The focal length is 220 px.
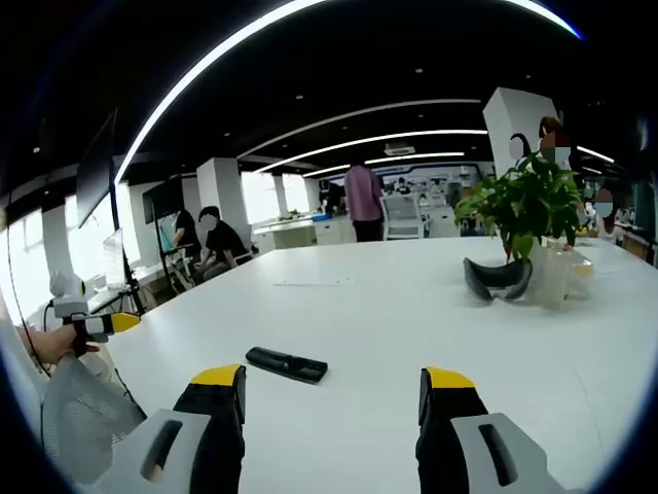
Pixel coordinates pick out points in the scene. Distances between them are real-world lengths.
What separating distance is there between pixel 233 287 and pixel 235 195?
3.047 metres

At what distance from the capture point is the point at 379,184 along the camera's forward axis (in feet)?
7.127

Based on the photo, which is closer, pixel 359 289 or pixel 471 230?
pixel 359 289

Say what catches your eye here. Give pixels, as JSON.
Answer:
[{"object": "potted green plant", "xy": [524, 205]}]

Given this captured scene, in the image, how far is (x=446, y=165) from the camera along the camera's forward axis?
158.13 inches

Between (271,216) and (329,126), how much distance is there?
91.13 inches

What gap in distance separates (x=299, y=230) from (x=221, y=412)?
2887 millimetres

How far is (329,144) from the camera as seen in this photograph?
367.3 centimetres

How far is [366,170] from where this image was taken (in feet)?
6.856

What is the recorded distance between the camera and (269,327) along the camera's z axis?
17.90 inches

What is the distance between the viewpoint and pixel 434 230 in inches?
84.58

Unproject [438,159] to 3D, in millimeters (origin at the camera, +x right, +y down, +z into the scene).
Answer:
(2448, -2336, 4028)

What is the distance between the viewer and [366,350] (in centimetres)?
33.9

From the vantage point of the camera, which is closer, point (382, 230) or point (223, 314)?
point (223, 314)

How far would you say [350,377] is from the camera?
11.28 inches

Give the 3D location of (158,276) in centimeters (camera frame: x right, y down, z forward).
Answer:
(-178.3, 13.8, 176.1)

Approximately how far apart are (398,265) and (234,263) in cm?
174.4

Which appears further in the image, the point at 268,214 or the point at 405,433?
the point at 268,214
